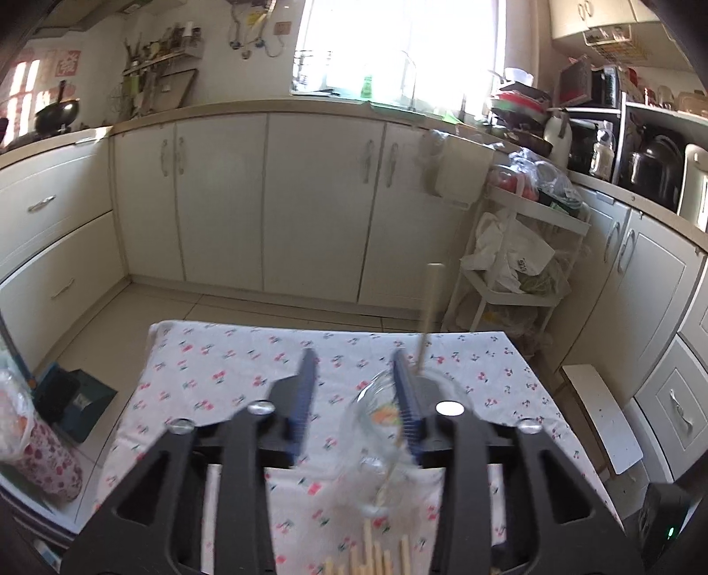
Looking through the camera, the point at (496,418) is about 25.4 centimetres away.
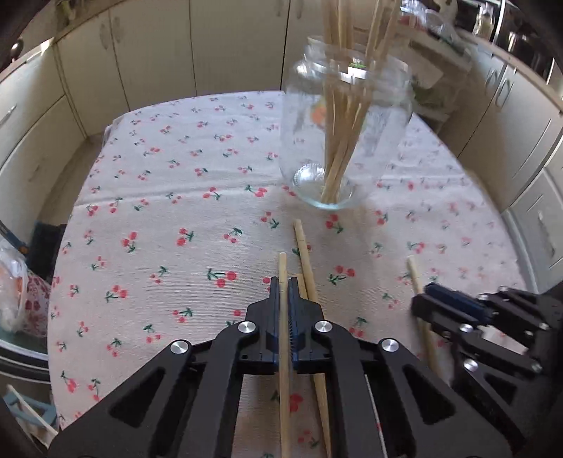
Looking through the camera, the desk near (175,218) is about 15.4 centimetres away.
